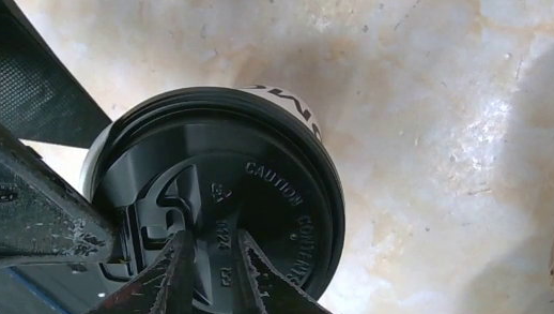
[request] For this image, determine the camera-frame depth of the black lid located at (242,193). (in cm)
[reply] It's about 13.9 centimeters away.
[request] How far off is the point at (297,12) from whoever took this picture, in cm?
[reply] It's about 23.4 centimeters away.
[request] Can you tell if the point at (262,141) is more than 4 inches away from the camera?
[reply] Yes
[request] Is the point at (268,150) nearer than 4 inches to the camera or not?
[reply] No
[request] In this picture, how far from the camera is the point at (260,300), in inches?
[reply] It's roughly 3.4 inches from the lens.
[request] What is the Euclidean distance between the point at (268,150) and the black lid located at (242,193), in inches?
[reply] It's about 0.6 inches.
